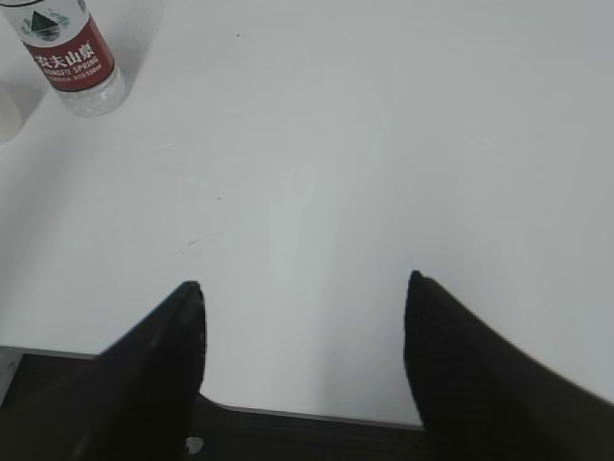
**Question:** depth check: pixel (160, 36) vs the bottle @ (70, 58), which is farther
**Answer:** pixel (160, 36)

**Question:** Camera-to-pixel (320, 66) range, in cm?
**Answer:** approximately 48.9 centimeters

**Question:** Pixel (400, 16) vs pixel (525, 343): how much deeper into the scene is the first, in cm?
**Answer:** approximately 20.0 centimeters

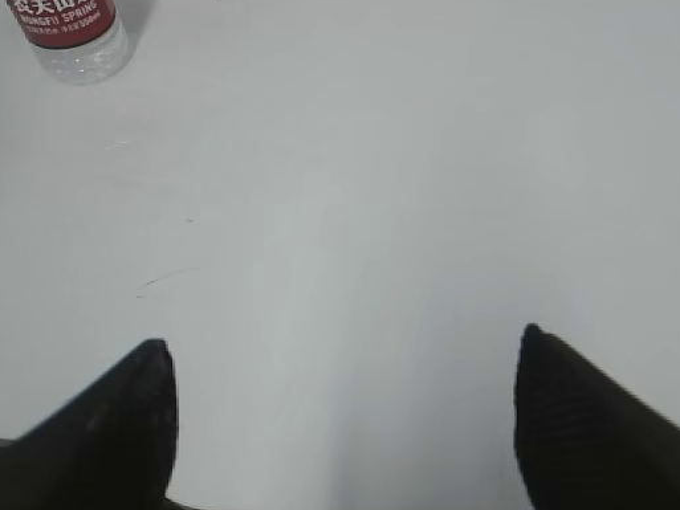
**Question:** depth check: pixel (289, 428) vs the bottle @ (61, 13), which is farther
**Answer:** the bottle @ (61, 13)

**Question:** Camera-to-pixel (487, 183) range, in cm?
**Answer:** approximately 40.7 centimeters

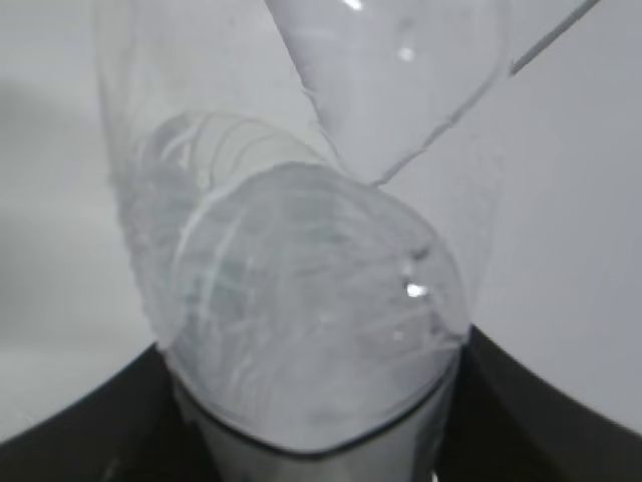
**Question:** depth check: pixel (66, 201) vs pixel (548, 192), which is farther
**Answer:** pixel (548, 192)

**Question:** Camera-to-pixel (586, 388) range, in cm?
**Answer:** approximately 29.6 centimeters

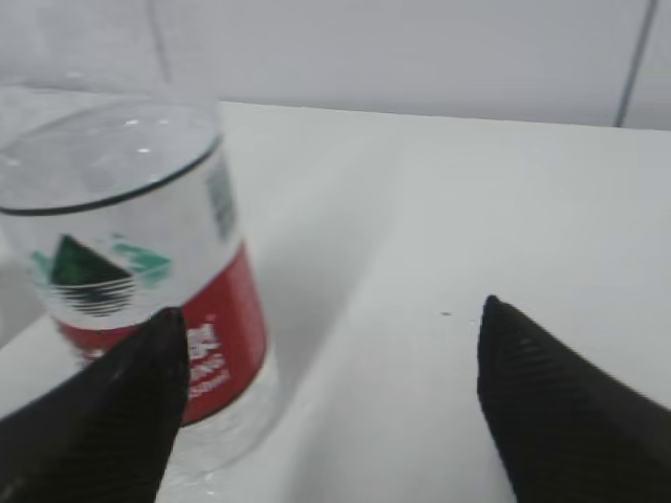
**Question:** depth check: pixel (533, 369) vs pixel (576, 333), which is farther
**Answer:** pixel (576, 333)

**Question:** Camera-to-pixel (59, 16) range, in cm?
**Answer:** approximately 48.9 centimeters

